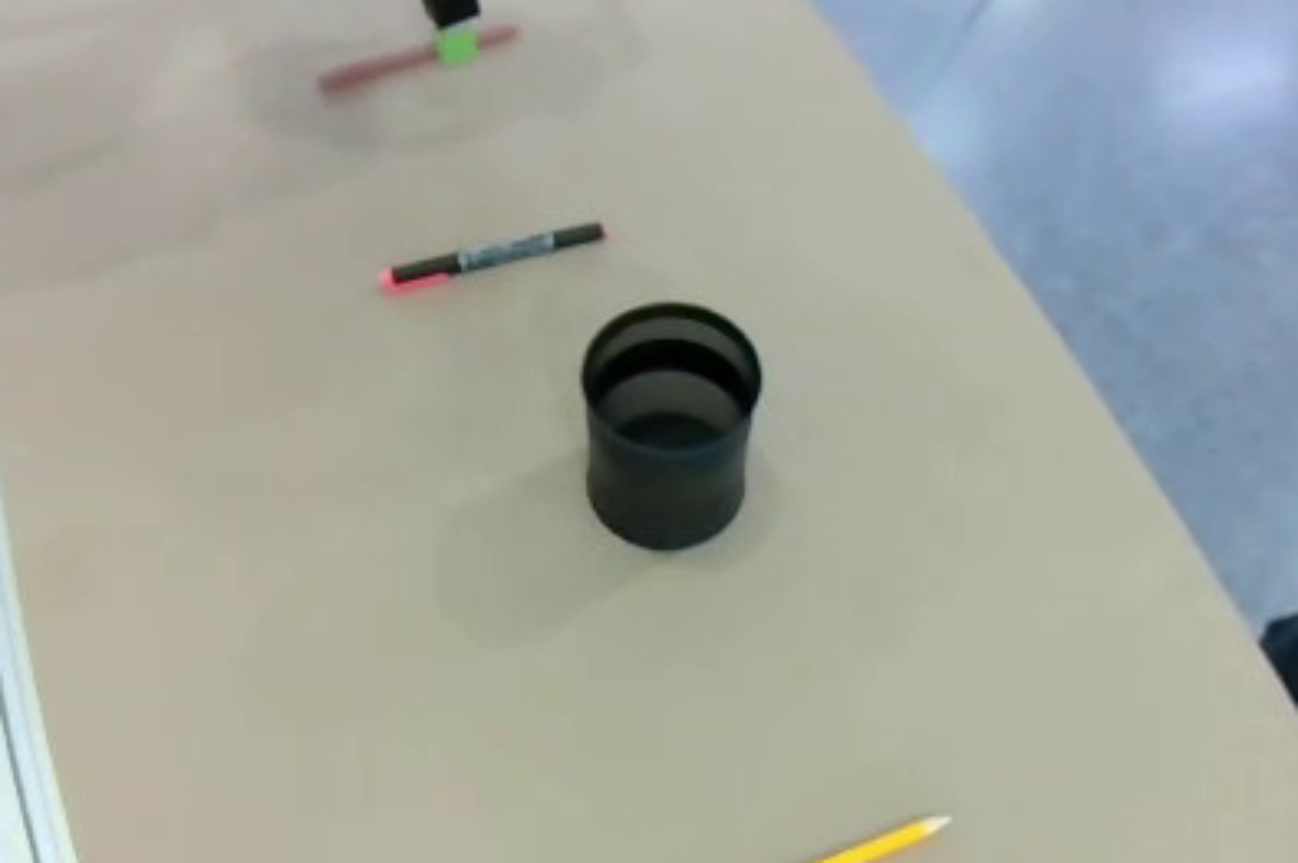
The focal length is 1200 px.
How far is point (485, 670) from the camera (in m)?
0.58
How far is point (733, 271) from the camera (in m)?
0.68
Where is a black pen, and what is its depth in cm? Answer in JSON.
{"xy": [423, 271], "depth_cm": 66.4}
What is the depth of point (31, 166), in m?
0.70
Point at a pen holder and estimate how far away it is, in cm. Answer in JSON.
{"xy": [673, 377], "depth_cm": 59.6}
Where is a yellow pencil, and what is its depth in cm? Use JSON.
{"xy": [914, 831], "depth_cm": 54.4}
